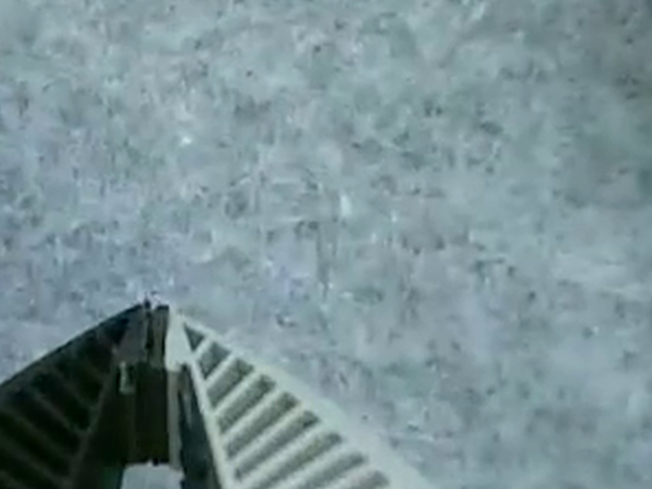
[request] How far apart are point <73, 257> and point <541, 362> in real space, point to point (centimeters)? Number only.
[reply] 6.5
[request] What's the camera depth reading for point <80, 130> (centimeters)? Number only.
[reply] 13.1
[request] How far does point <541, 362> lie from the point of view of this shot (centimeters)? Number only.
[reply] 14.1
